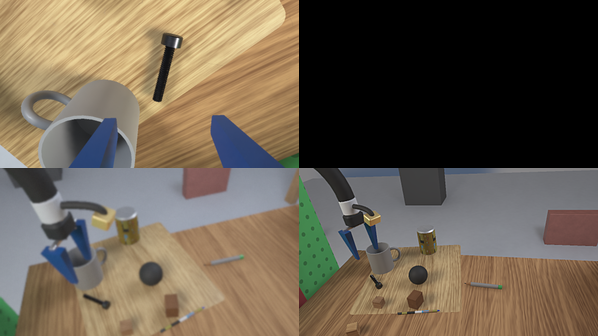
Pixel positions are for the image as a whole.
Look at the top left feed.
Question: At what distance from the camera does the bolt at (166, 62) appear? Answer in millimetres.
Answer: About 243 millimetres

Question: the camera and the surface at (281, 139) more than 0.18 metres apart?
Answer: Yes

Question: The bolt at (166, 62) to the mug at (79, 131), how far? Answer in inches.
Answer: About 5.6 inches

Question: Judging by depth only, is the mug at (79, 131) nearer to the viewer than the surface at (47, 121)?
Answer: No

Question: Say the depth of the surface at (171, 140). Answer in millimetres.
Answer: About 297 millimetres

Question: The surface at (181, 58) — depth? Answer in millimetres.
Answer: About 258 millimetres

